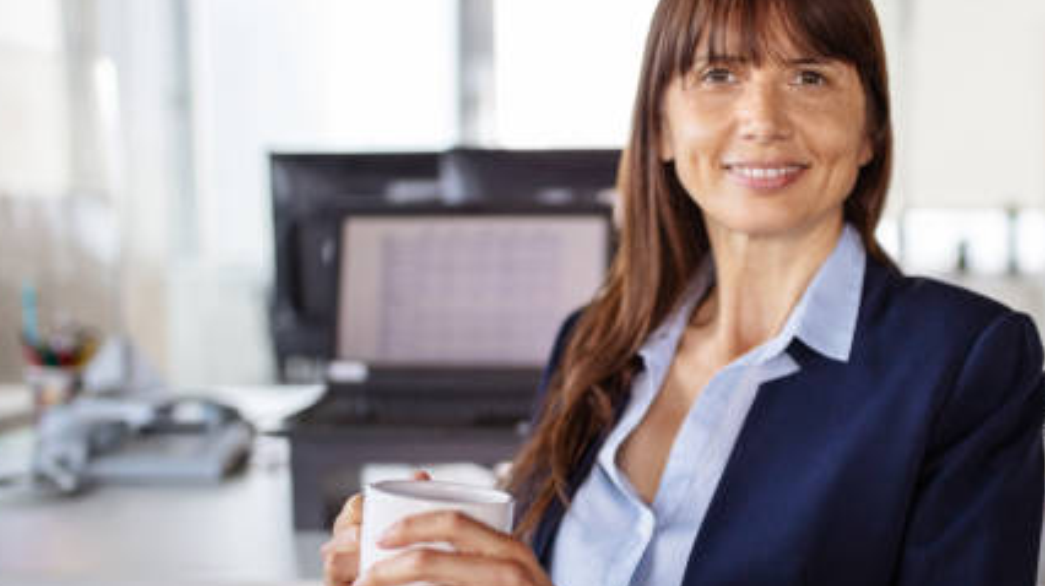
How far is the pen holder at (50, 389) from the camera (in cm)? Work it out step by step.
Edge pixels: (26, 383), (79, 383)
Actual size ~ 10.2 cm
Size in the image = 79 - 26 = 53 px
Focal length ~ 1320 px
Depth = focal length * actual size / size in the image = 1320 * 10.2 / 53 = 254.0 cm
